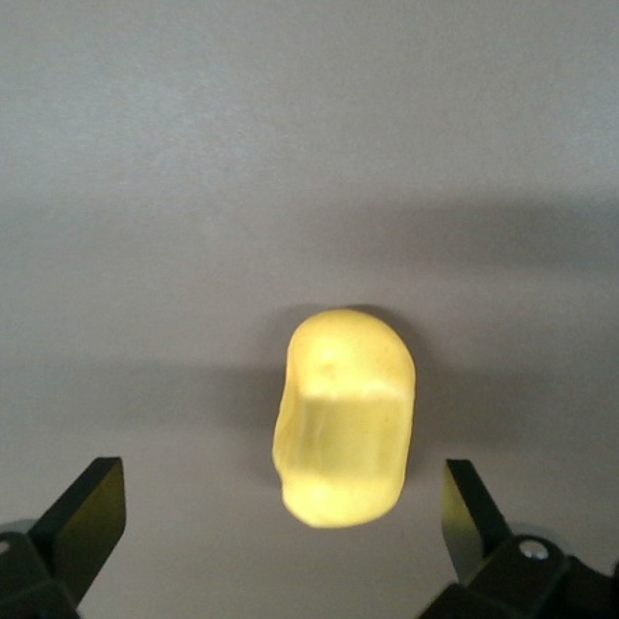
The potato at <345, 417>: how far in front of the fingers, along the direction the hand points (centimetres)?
5.3

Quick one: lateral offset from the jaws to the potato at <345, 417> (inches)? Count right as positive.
0.8

